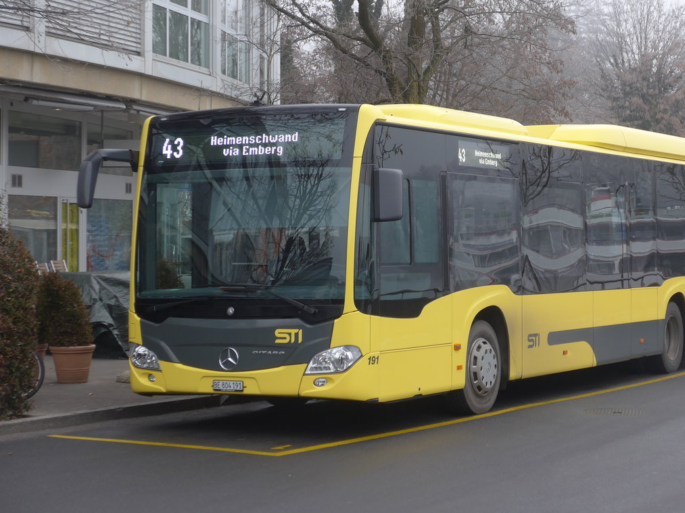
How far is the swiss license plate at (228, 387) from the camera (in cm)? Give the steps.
Opposite edges: (212, 385), (243, 387)
True size ≈ 27.5 cm
Size in pixels = √((243 - 212)² + (387 - 385)²) = 31 px
Focal length ≈ 1730 px
Distance from the camera = focal length · true size / size in pixels = 1730 · 27.5 / 31 = 1534.7 cm
